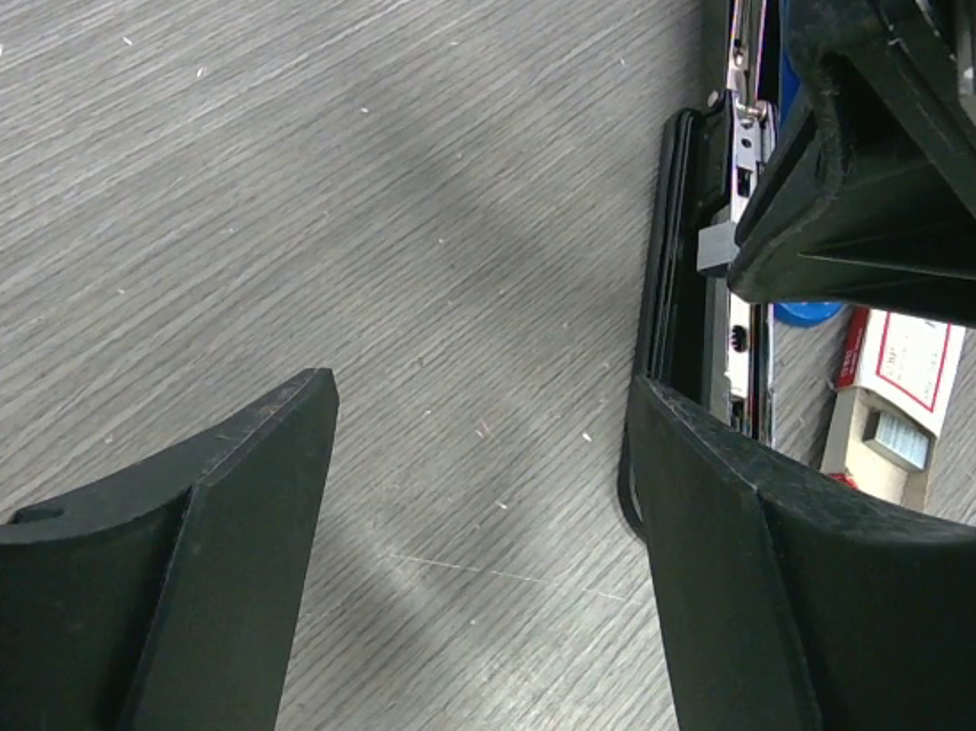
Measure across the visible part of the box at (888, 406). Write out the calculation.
Actual span ≈ 3.8 cm
Opposite edges: (838, 394), (944, 419)
Apparent span = √((944 - 838)² + (419 - 394)²) = 109 px
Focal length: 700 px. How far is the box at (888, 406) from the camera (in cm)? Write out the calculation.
Depth = focal length · actual span / apparent span = 700 · 3.8 / 109 = 24.4 cm
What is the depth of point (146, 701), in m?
0.07
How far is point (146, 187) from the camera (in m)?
0.21
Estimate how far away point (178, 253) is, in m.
0.21
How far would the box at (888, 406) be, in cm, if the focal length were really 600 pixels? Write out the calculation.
Depth = focal length · actual span / apparent span = 600 · 3.8 / 109 = 20.9 cm
